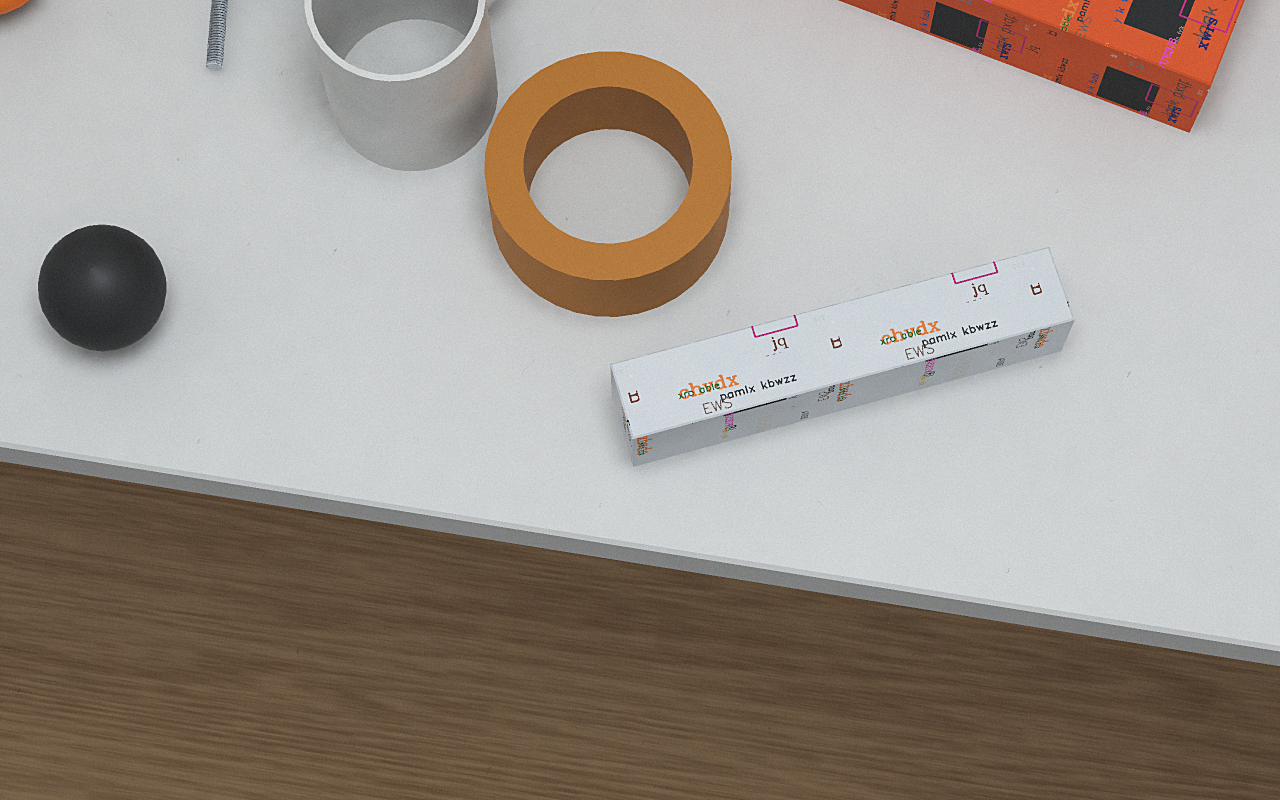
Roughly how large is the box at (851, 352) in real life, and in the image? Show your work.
Physical size ≈ 20.5 cm
Endpoints: (618, 416), (1065, 295)
Size in pixels = sqrt((1065 - 618)^2 + (416 - 295)^2) = 463 px
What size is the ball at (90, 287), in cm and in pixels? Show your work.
Physical size ≈ 5.6 cm
Endpoints: (38, 287), (166, 287)
Size in pixels = 166 - 38 = 128 px
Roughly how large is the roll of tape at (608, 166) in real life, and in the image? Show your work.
Physical size ≈ 12.0 cm
Endpoints: (608, 51), (608, 316)
Size in pixels = 316 - 51 = 265 px
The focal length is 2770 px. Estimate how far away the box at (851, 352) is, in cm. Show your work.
Distance = focal length * physical size / size in pixels = 2770 * 20.5 / 463 = 122.6 cm
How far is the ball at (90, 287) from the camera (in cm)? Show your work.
Distance = focal length * physical size / size in pixels = 2770 * 5.6 / 128 = 121.2 cm
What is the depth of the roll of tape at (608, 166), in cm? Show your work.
Distance = focal length * physical size / size in pixels = 2770 * 12.0 / 265 = 125.4 cm
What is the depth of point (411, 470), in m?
1.246
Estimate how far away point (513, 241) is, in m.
1.231
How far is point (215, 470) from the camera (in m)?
1.246
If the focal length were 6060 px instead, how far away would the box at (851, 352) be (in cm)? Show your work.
Distance = focal length * physical size / size in pixels = 6060 * 20.5 / 463 = 268.3 cm
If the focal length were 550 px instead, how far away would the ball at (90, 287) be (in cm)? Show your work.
Distance = focal length * physical size / size in pixels = 550 * 5.6 / 128 = 24.1 cm
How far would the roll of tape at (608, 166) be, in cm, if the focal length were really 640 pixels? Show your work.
Distance = focal length * physical size / size in pixels = 640 * 12.0 / 265 = 29.0 cm
